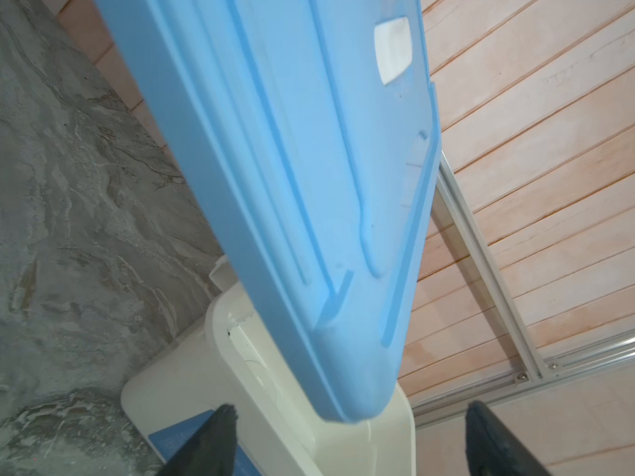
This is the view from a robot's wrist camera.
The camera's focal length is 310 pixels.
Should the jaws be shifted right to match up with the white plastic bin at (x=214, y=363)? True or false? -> False.
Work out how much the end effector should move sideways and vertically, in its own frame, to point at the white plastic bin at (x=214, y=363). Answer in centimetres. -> Left 10.3 centimetres, down 9.7 centimetres.
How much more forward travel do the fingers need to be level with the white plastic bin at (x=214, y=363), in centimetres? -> About 11.4 centimetres.
